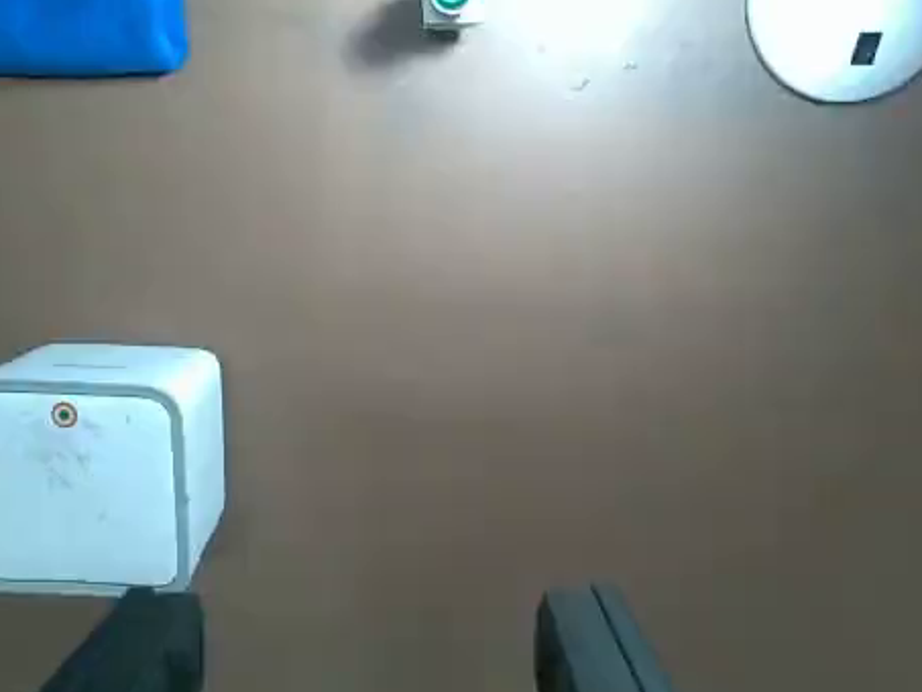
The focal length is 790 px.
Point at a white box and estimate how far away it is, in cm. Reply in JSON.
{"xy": [86, 442], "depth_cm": 49.0}
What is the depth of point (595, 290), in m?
0.586
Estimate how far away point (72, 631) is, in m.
0.668
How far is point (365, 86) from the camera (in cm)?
54.9
